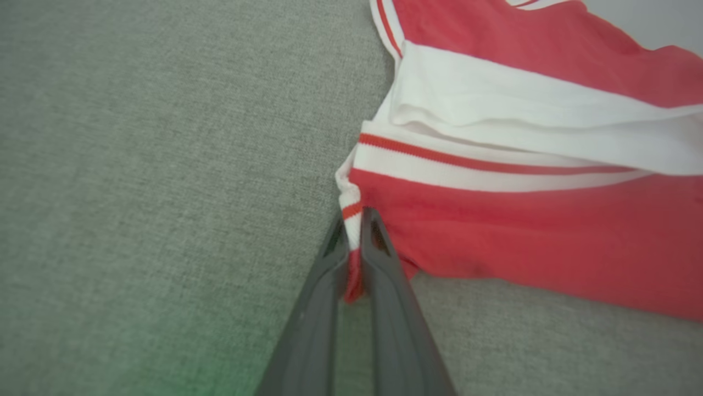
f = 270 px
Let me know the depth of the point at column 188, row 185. 9.9 cm
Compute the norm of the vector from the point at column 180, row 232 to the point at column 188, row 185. 1.8 cm
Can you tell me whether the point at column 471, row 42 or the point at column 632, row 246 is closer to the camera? the point at column 632, row 246
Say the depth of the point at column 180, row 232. 9.3 cm
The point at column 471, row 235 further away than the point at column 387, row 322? yes
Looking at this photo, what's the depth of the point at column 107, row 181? 9.6 cm
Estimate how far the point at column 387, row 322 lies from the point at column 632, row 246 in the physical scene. 12.4 cm
